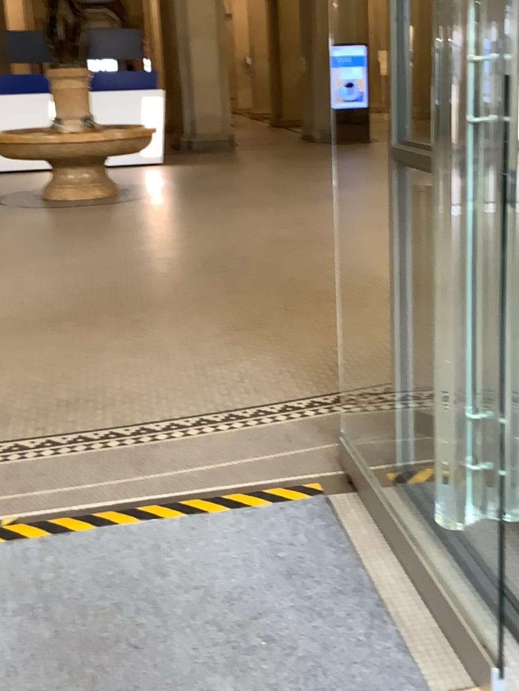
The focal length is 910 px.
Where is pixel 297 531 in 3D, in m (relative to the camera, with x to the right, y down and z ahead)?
(0.12, 0.58, 2.87)

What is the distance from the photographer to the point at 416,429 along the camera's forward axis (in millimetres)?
3443

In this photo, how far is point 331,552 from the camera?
8.96 ft

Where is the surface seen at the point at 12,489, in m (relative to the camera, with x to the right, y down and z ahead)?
(-0.87, 0.50, 3.28)

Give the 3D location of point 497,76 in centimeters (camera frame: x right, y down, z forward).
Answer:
(48, -54, 179)

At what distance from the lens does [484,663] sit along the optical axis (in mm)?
2130

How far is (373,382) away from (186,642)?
1.90 metres

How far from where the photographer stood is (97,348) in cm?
478

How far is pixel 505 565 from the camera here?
2.61 meters

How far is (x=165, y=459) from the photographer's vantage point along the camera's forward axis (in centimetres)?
346

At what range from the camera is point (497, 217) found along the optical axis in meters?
1.95

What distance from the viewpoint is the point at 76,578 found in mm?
2691

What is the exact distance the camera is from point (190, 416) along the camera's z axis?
384cm
